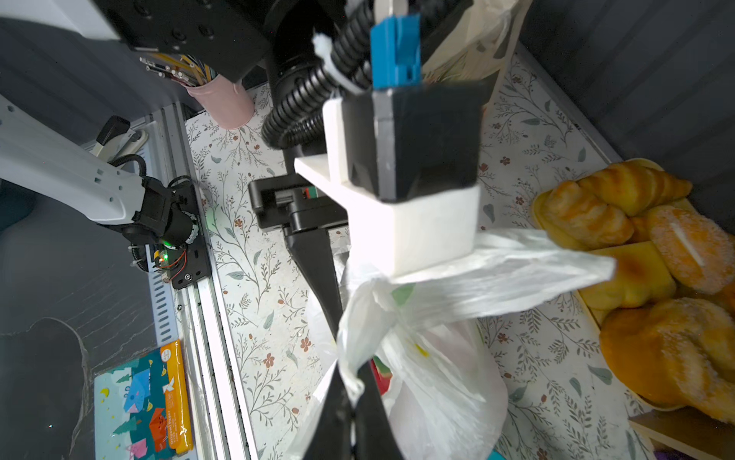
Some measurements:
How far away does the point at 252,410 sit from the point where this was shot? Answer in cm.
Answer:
~39.8 cm
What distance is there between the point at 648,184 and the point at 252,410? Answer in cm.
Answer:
~66.9 cm
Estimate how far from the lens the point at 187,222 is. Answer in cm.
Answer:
~47.5 cm
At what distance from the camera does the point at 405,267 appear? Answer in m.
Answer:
~0.066 m
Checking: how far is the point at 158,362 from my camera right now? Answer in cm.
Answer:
~42.8 cm
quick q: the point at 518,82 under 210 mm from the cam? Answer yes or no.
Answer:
No
